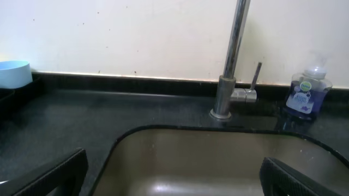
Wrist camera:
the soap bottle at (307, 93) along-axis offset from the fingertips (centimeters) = 27.8
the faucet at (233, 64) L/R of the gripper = right
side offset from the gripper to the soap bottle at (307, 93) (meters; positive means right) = 0.271
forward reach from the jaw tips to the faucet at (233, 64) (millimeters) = 264
